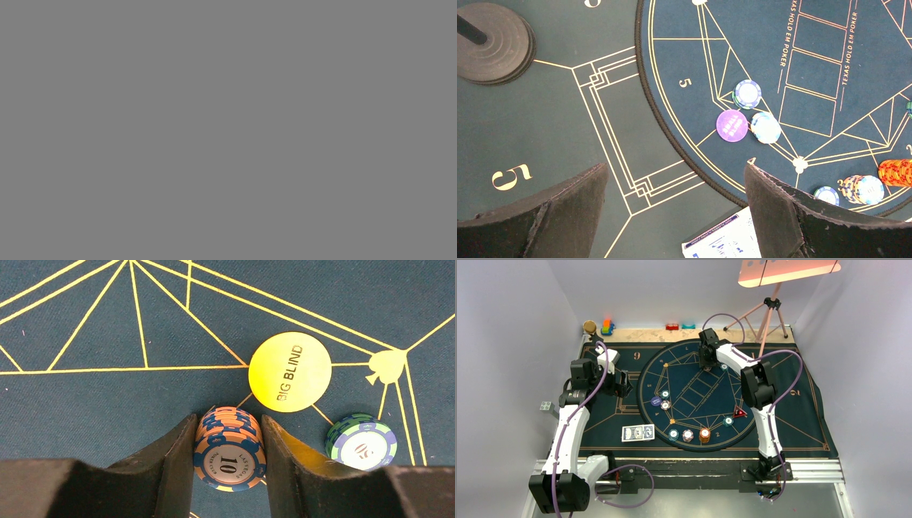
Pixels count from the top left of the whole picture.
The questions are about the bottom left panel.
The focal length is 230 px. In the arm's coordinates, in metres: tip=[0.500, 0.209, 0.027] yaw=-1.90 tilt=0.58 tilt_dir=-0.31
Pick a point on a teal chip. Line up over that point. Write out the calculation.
Teal chip: pixel (361, 441)
Going straight down, the gripper lands at: (229, 433)
Gap right in the picture: about 0.081 m
Gap up in the picture: about -0.001 m
Picture right, in the arm's axes = (cos(yaw), sin(yaw)) = (cos(-1.90), sin(-1.90)) = (-0.323, -0.946)
Picture up, in the arm's axes = (-sin(yaw), cos(yaw)) = (0.946, -0.323)
Move = gap right * picture right + gap up * picture up = 0.081 * (-0.323, -0.946) + (-0.001) * (0.946, -0.323) = (-0.027, -0.076) m
Target = tip + move = (0.500, 0.209) + (-0.027, -0.076) = (0.473, 0.133) m
Distance to move = sqrt((-0.027)^2 + (-0.076)^2) = 0.081 m
Lined up to begin with (within 0.02 m)? 0.081 >= 0.02, so no
